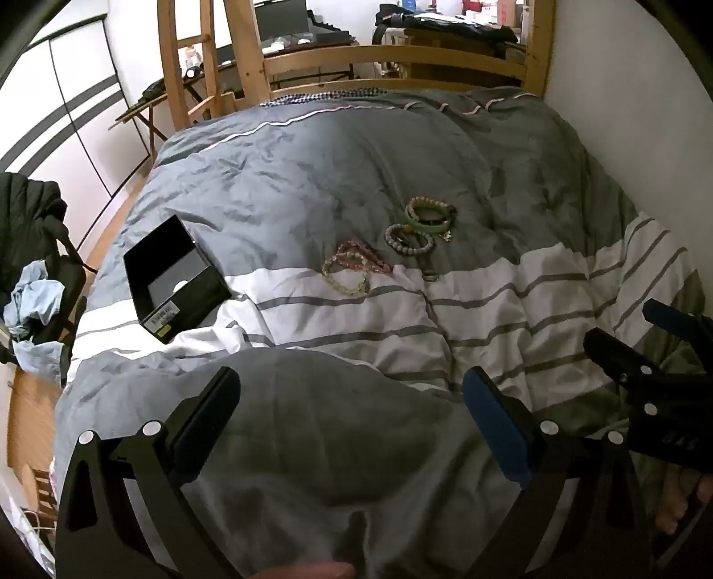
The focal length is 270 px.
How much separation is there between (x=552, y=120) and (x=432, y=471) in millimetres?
725

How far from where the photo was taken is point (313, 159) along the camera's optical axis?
49.6 cm

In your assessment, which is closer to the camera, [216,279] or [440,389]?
[440,389]

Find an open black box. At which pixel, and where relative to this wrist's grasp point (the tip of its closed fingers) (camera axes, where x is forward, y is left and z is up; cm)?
[172,276], offset (24.8, 29.7, 6.8)

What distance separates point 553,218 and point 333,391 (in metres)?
0.40

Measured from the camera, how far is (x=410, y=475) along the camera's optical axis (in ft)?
0.41

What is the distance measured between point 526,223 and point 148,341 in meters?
0.57

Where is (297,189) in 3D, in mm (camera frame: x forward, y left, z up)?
(438, 97, 183)

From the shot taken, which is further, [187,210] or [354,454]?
[187,210]

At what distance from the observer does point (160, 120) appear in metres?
1.64

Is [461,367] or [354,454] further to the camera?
[461,367]

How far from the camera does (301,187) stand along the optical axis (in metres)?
0.44

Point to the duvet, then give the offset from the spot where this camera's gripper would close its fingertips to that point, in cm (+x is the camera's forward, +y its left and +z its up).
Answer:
(357,321), offset (17.3, -0.4, 0.7)

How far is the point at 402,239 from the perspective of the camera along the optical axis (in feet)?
1.25

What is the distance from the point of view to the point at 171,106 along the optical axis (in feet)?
1.74

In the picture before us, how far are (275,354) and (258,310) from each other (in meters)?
0.15

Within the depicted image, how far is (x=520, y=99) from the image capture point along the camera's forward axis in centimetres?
48.9

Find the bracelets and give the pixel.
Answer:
(400, 240)

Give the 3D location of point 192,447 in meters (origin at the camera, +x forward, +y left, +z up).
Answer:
(0.065, 0.050, -0.047)

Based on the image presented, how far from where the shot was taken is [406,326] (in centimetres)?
29.3
